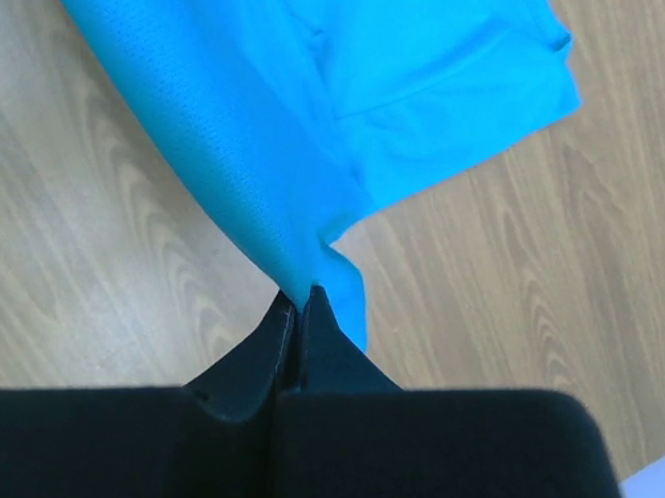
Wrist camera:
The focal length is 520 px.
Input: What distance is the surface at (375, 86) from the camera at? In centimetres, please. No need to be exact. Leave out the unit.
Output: 30
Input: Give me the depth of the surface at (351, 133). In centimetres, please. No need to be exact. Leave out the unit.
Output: 31
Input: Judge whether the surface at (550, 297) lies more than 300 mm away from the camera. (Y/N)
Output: Y
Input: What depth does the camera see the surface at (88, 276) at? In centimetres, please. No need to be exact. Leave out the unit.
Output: 30
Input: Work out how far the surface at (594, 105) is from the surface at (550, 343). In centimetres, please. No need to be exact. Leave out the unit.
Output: 18
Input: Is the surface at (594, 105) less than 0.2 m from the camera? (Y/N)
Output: N
